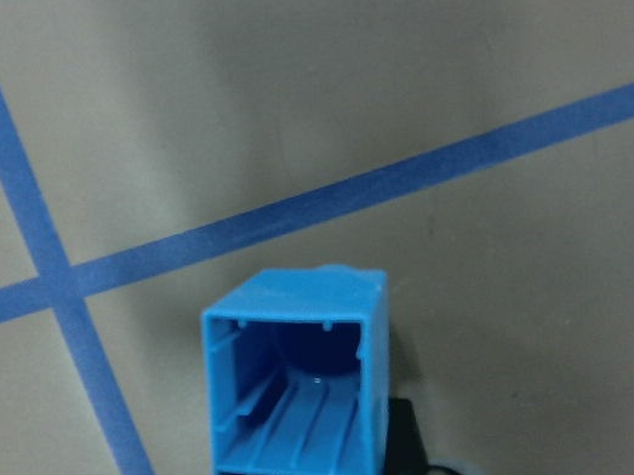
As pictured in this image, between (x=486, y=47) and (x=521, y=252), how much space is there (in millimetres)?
61

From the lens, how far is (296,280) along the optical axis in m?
0.153

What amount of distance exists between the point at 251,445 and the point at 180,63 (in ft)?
0.341

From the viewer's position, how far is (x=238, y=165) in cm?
16.4

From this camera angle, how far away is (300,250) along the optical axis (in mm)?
168

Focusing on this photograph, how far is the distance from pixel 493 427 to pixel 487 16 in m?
0.125

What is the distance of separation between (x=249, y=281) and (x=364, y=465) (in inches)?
2.30

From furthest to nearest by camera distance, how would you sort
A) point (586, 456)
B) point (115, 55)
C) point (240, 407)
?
point (586, 456) > point (115, 55) > point (240, 407)

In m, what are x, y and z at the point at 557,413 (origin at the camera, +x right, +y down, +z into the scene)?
(0.076, 0.056, 0.177)

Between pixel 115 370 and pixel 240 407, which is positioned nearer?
pixel 240 407

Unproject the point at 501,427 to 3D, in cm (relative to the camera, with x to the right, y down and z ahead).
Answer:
(5.8, 6.0, 17.7)

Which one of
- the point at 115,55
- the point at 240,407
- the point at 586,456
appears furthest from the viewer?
the point at 586,456

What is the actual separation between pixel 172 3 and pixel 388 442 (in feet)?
0.426

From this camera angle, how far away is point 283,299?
13.6 centimetres

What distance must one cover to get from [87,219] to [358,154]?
8.1cm

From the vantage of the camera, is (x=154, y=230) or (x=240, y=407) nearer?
(x=240, y=407)

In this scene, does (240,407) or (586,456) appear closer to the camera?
(240,407)

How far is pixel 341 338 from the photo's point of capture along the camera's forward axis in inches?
6.46

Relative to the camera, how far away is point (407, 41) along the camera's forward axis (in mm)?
159

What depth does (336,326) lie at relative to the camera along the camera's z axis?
0.537 feet

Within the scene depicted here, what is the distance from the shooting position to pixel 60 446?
17.7 centimetres

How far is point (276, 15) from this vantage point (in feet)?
0.517

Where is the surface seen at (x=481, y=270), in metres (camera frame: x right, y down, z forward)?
(0.050, 0.010, 0.169)
